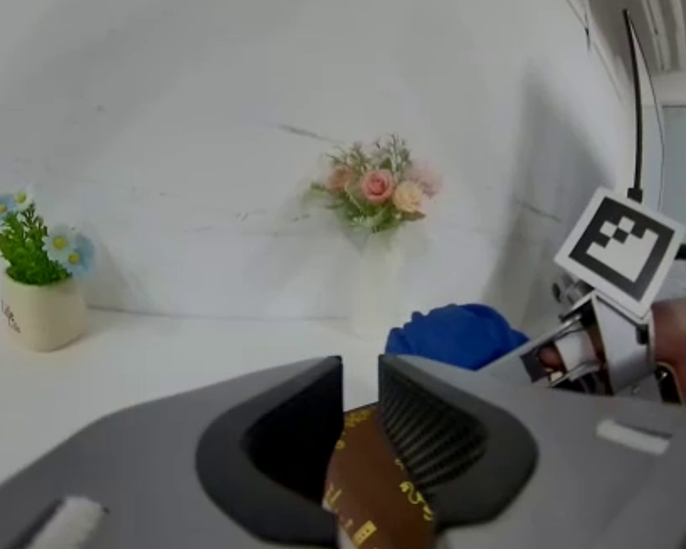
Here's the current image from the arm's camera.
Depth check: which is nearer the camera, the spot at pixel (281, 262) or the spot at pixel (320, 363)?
the spot at pixel (320, 363)
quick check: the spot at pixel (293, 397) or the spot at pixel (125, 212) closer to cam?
the spot at pixel (293, 397)
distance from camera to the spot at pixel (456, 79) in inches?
16.1 inches
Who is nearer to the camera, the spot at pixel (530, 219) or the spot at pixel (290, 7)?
the spot at pixel (290, 7)
